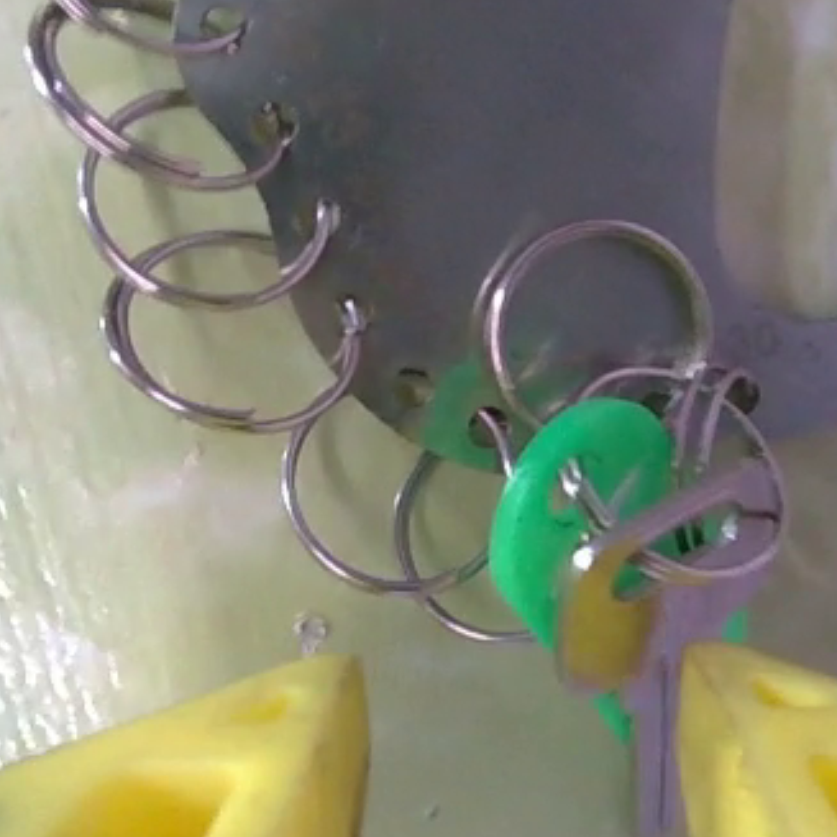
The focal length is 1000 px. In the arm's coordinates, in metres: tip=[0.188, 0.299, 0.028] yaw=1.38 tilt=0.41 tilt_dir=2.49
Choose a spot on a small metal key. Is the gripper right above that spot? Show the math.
Small metal key: at (625, 643)
Going straight down, the gripper lands at: (492, 631)
Offset right in the picture ≈ 0.008 m
Offset up in the picture ≈ 0.008 m
Picture right, in the arm's axes = (cos(yaw), sin(yaw)) = (cos(1.38), sin(1.38)) = (0.190, 0.982)
Picture up, in the arm's axes = (-sin(yaw), cos(yaw)) = (-0.982, 0.190)
Move = offset right · picture right + offset up · picture up = 0.008 · (0.190, 0.982) + 0.008 · (-0.982, 0.190) = (-0.006, 0.009) m
Goal = tip + move = (0.188, 0.299) + (-0.006, 0.009) = (0.182, 0.308) m
Distance to move = √((-0.006)² + 0.009²) = 0.011 m
Lined up (within 0.02 m)? 0.011 < 0.02, so yes
